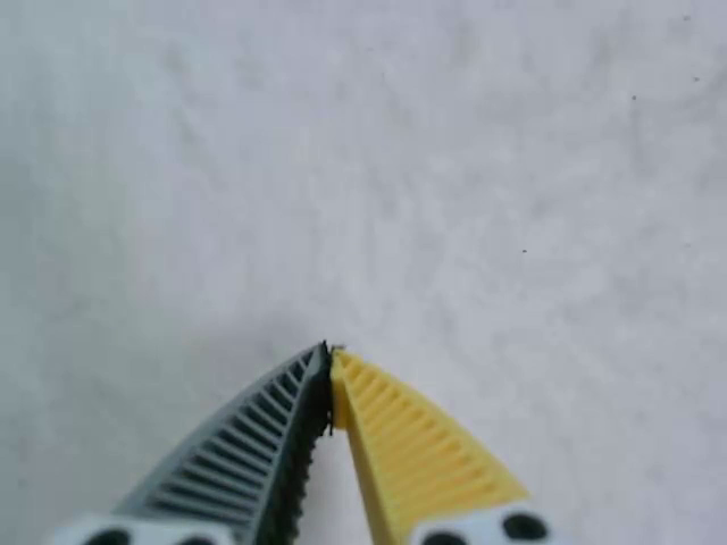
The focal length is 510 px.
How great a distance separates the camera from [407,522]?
82mm

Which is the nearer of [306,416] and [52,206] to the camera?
[306,416]

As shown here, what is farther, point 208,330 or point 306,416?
point 208,330

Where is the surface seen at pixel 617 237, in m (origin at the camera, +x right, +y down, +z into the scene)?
(0.070, -0.011, 0.143)

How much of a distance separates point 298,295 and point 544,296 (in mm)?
69

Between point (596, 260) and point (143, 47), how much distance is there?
152 mm

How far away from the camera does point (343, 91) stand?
0.514 ft

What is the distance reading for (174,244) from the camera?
151 mm

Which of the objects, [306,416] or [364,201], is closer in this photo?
[306,416]

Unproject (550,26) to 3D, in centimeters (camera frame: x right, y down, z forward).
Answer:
(5.6, -7.6, 15.6)

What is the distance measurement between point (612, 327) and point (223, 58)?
0.140 meters

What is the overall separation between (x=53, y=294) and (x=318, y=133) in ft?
0.298

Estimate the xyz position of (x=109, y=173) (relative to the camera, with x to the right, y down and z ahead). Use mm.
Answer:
(-78, -31, 156)

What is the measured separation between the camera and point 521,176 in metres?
0.148

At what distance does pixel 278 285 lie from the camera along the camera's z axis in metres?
0.147

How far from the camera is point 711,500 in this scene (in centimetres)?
13.0

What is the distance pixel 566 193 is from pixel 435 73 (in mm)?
53

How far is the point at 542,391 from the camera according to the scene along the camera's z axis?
13.7cm

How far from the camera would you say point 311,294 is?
0.478ft

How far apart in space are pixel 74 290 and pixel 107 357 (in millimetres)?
23

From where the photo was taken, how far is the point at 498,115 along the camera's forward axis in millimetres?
152
